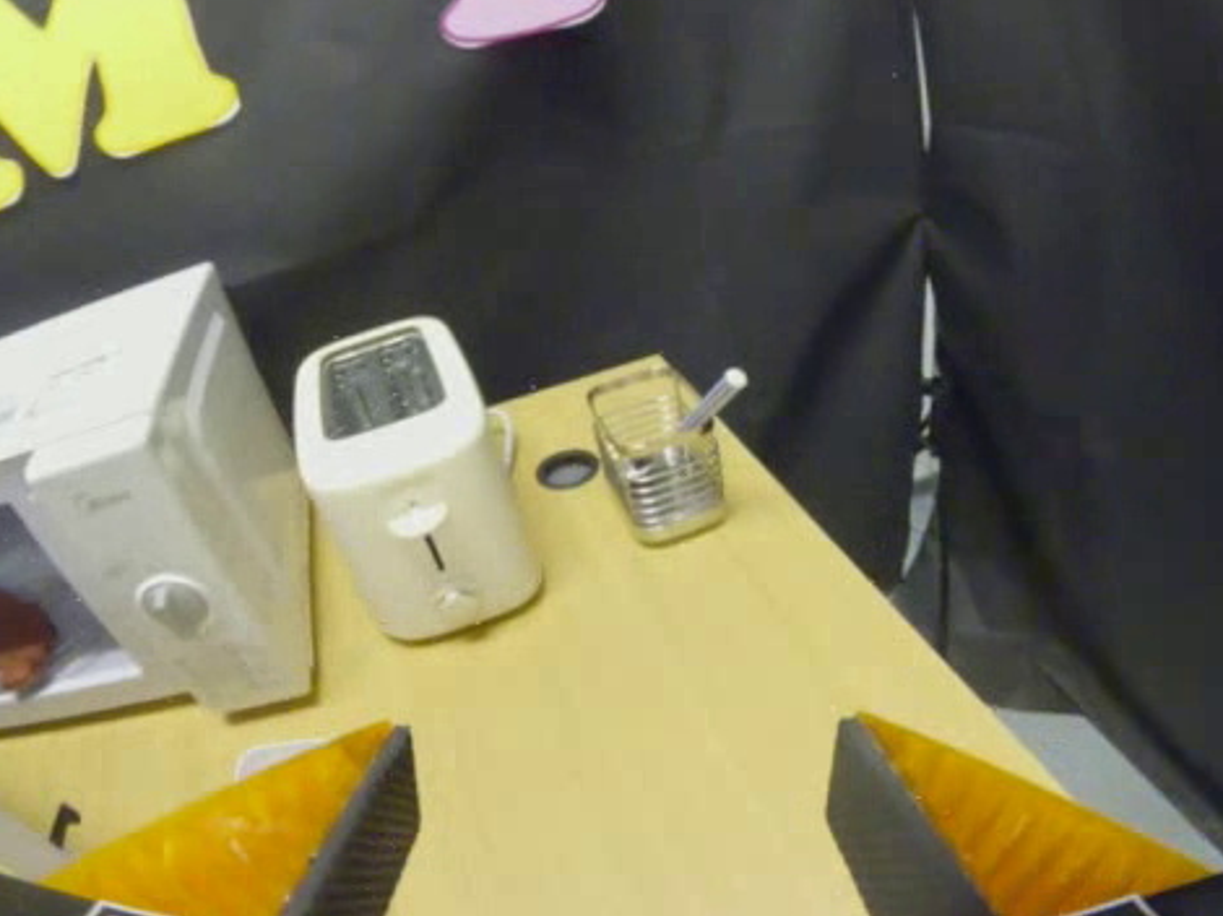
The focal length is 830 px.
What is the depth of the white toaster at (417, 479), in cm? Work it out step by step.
Real size ≈ 12.8 cm
Opposite edges: (318, 513), (513, 448)
Apparent size = √((513 - 318)² + (513 - 448)²) = 206 px
Distance from the camera = focal length · real size / apparent size = 830 · 12.8 / 206 = 51.6 cm
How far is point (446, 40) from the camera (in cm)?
73.5
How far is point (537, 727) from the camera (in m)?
0.464
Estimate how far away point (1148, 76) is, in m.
0.536
